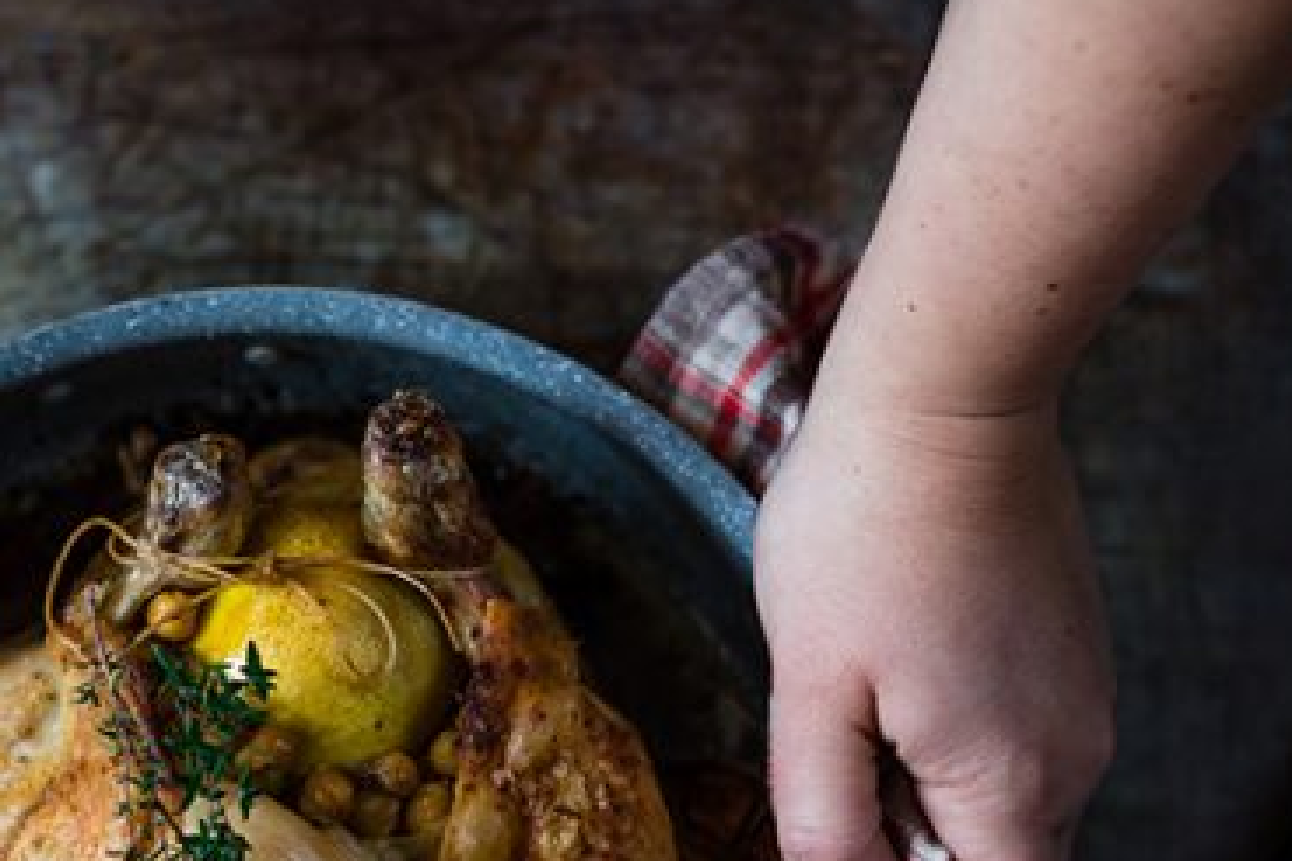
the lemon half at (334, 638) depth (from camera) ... 753 millimetres
